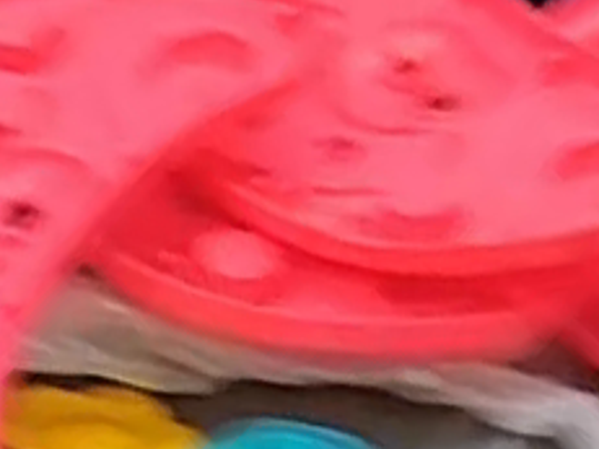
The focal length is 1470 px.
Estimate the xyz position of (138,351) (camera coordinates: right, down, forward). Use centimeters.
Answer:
(-6.7, 5.3, 61.3)

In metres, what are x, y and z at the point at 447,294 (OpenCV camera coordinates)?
(0.063, 0.030, 0.640)

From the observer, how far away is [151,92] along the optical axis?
64.1 centimetres

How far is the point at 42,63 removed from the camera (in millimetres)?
652

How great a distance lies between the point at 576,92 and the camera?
687mm

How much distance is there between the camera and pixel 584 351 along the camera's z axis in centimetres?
65.0

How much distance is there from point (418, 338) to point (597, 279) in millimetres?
84

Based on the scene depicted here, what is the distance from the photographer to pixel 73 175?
618 millimetres

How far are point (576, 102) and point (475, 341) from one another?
0.126m

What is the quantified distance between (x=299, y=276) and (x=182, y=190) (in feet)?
0.230

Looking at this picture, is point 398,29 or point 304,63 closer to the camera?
point 304,63

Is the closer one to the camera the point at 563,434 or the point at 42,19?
the point at 563,434

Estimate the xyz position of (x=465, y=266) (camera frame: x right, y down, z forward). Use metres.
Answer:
(0.067, 0.017, 0.602)

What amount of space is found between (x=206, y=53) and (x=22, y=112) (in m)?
0.085

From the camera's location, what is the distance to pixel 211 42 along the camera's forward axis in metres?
0.650

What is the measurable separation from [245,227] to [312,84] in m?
0.084

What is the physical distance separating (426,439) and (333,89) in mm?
166

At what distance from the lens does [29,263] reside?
60.4 cm

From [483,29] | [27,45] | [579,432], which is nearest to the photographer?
[579,432]

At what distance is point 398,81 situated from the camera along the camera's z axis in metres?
0.736

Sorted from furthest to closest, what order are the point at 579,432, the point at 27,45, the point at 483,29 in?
the point at 483,29
the point at 27,45
the point at 579,432

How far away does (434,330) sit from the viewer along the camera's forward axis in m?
0.632
